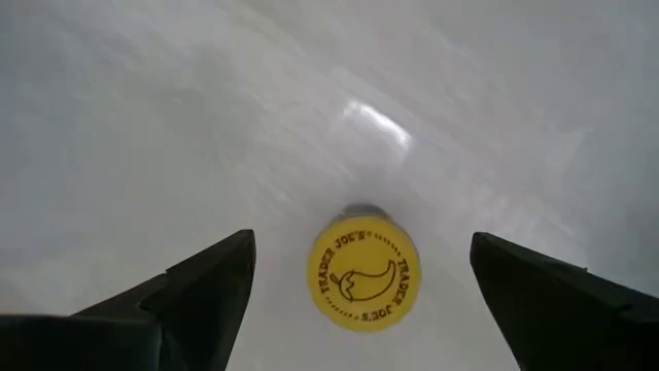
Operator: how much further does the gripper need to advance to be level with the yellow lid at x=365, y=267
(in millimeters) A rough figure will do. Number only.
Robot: 17
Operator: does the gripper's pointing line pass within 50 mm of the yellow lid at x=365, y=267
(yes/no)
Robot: yes
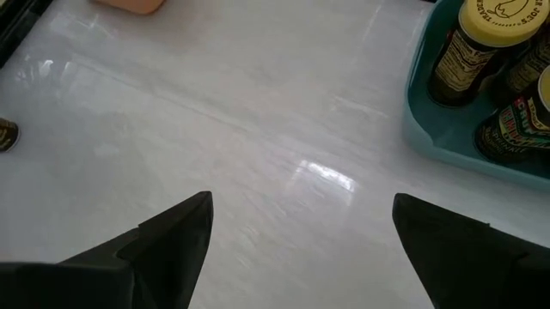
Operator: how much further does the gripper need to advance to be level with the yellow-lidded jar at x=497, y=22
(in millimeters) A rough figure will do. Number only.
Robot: 109
